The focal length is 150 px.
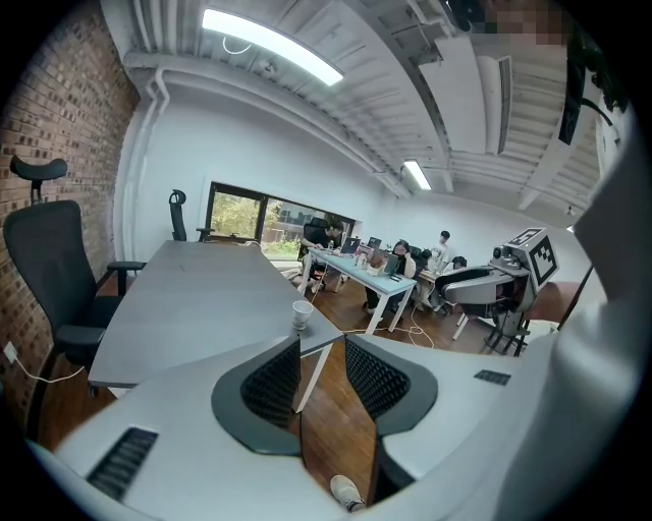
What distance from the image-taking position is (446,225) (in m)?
3.034

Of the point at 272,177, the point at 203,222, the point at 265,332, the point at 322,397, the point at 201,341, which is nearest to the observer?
the point at 201,341

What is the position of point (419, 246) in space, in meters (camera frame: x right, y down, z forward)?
(2.444, -0.314, 3.505)

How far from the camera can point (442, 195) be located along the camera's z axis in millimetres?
3054

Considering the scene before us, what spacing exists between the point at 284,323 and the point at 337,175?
2.937m

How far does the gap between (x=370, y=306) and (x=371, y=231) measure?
2798 millimetres

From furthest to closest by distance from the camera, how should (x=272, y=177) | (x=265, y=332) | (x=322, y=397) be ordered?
(x=272, y=177)
(x=322, y=397)
(x=265, y=332)

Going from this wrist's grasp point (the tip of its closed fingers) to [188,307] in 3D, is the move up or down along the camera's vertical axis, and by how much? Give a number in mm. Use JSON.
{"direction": "down", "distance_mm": 108}

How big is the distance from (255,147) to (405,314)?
3.316m

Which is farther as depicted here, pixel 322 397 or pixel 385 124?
pixel 385 124

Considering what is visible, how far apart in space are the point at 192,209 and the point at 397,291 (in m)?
2.389

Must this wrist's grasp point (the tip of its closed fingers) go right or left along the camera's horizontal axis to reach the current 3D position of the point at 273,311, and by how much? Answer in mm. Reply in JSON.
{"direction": "left", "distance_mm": 194}

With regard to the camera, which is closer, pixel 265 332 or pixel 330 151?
pixel 265 332

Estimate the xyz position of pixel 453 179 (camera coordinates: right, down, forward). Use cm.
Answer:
(308.6, -187.8, 271.3)

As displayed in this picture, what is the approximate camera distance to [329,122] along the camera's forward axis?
150.3 centimetres

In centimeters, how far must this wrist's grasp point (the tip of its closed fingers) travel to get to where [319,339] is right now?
41.2

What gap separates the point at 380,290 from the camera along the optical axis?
1.140 metres

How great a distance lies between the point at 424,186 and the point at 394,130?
1187mm

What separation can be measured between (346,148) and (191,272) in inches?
95.78

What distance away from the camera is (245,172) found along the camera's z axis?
1727 mm

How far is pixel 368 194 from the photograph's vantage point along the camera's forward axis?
3.560m

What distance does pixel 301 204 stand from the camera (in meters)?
2.502

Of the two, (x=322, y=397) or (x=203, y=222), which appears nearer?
(x=322, y=397)

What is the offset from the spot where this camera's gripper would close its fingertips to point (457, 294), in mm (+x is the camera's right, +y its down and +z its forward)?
(153, -11, 36)

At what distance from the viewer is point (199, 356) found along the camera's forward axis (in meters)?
0.269

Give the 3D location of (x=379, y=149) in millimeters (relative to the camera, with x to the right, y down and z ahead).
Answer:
(1099, -2137, 2494)

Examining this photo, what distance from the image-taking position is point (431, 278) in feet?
6.612
